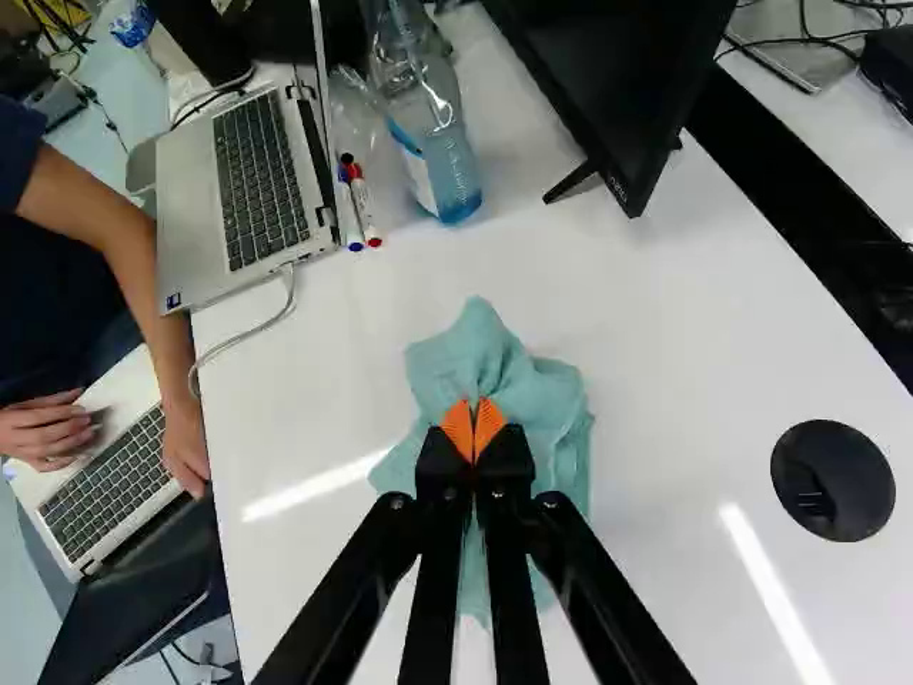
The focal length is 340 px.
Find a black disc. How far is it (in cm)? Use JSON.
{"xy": [842, 465], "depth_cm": 25.2}
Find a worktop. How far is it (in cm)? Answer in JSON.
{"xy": [685, 343], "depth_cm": 29.8}
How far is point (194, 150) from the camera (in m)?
0.46
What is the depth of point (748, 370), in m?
0.28
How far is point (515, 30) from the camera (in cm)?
36.8
